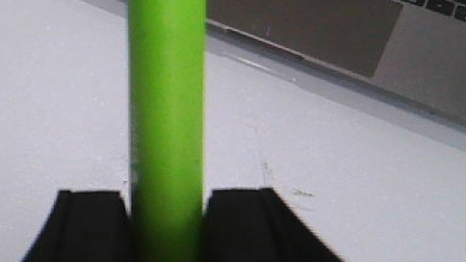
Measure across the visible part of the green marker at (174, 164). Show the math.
True size: about 1.3 cm
Edges: (132, 164), (202, 164)
Size in the image = 202 - 132 = 70 px
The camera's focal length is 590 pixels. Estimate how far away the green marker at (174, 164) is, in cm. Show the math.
Depth = focal length * true size / size in the image = 590 * 1.3 / 70 = 11.0 cm
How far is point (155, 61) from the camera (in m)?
0.103
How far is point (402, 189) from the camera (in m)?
0.310
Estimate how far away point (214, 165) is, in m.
0.316
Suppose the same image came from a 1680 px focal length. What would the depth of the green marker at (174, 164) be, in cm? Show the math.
Depth = focal length * true size / size in the image = 1680 * 1.3 / 70 = 31.2 cm
